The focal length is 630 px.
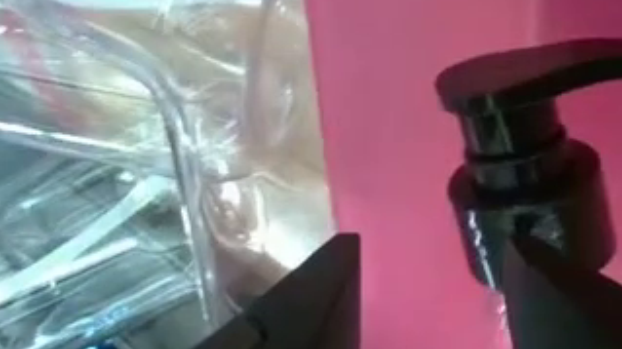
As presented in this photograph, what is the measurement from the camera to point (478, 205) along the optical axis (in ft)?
0.340

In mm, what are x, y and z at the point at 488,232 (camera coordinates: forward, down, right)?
(104, 10, 30)

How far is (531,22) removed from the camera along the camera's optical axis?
0.135 meters

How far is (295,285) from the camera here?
84mm

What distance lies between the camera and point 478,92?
97 mm

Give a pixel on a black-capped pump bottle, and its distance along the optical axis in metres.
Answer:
[543, 170], 0.101 metres

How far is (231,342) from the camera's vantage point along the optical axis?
69mm

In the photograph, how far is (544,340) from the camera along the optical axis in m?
0.084

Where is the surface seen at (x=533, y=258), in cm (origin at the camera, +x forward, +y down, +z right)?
(9.1, 1.2, 3.3)

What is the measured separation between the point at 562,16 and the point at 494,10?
0.59 inches

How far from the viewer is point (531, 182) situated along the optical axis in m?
0.101

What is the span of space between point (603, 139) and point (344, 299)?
0.085 m

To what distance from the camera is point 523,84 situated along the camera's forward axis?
0.096 metres
